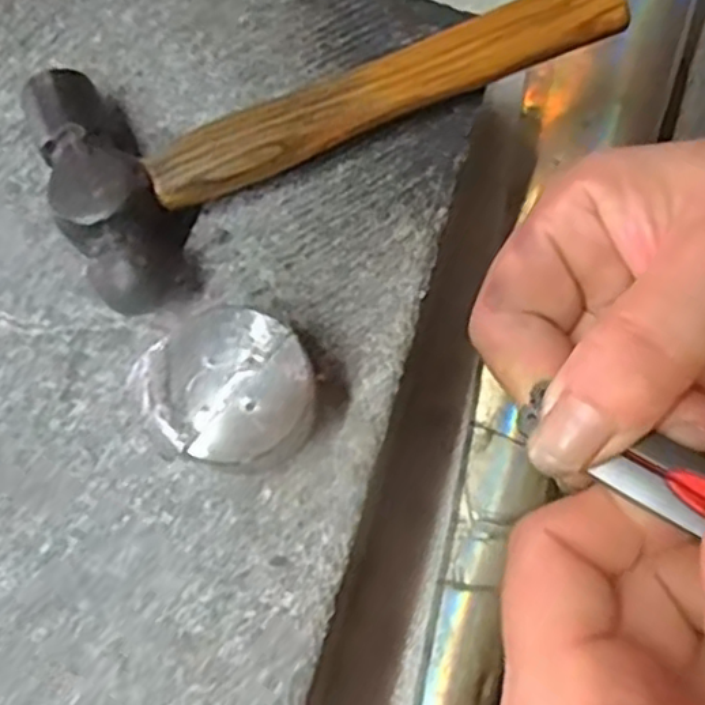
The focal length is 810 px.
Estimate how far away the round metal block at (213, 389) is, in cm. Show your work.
Edges: (131, 382), (316, 382)
True size ≈ 4.2 cm
Apparent size = 316 - 131 = 185 px
Distance = focal length * true size / apparent size = 810 * 4.2 / 185 = 18.4 cm
